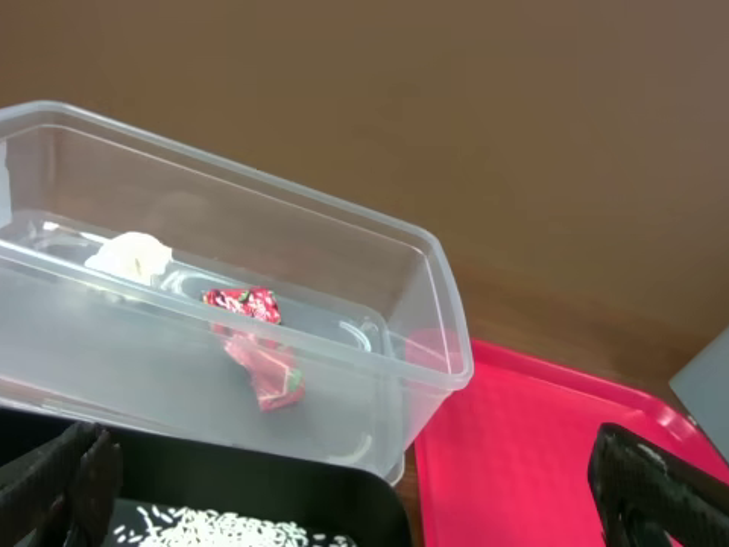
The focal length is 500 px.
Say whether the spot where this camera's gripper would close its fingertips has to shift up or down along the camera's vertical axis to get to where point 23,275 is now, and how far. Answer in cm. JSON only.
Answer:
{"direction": "up", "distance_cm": 3.3}

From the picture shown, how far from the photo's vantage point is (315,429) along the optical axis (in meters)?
0.271

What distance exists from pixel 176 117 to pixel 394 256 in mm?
326

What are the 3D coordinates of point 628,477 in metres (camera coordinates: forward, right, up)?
(0.083, 0.044, -0.034)

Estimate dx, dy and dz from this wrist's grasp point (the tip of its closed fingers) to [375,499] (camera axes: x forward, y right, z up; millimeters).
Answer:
(157, 9, -82)

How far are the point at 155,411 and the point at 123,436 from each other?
46 mm

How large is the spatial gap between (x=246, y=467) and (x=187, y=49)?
45.3 centimetres

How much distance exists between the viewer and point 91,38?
510mm

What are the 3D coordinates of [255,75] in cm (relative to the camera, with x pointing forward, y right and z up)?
(53.3, -11.8, 21.6)

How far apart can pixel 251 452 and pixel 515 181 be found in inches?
18.90

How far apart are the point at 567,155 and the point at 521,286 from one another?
17.3 cm

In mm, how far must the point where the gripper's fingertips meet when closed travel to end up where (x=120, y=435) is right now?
171

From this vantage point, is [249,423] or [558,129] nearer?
[249,423]

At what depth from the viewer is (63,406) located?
0.861 ft

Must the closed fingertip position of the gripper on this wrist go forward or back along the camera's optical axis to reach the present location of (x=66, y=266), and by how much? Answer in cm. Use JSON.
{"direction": "forward", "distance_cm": 11.2}

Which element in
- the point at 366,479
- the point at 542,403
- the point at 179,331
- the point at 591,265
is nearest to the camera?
the point at 179,331

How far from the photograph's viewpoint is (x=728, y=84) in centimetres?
55.2

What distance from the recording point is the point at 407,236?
1.274 ft

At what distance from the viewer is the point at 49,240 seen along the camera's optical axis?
0.369m

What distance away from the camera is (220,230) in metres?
0.397

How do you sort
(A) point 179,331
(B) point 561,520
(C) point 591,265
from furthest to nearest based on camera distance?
(C) point 591,265 → (B) point 561,520 → (A) point 179,331

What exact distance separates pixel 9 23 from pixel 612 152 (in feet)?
2.228

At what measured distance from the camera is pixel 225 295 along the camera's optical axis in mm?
384

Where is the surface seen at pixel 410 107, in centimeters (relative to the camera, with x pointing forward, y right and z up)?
(55.5, 5.2, 18.7)

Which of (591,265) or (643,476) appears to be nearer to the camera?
(643,476)

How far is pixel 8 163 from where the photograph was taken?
32.0cm

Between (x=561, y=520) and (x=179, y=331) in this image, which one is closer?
(x=179, y=331)
